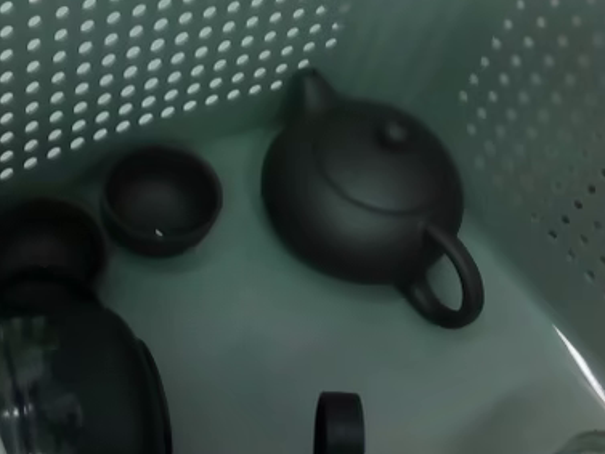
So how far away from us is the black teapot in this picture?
approx. 368 millimeters

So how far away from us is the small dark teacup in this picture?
approx. 394 millimeters

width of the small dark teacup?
approx. 46 millimeters

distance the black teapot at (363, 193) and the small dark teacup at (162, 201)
approx. 81 millimeters

